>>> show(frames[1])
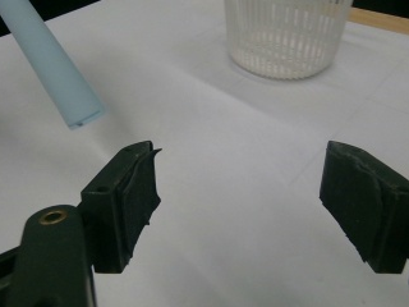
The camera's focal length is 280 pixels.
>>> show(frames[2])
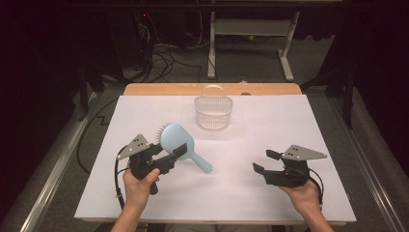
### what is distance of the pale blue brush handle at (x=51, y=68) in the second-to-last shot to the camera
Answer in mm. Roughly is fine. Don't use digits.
One hundred ninety-nine millimetres.

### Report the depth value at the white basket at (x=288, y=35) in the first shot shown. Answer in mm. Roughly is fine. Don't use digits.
Two hundred fifty-two millimetres.

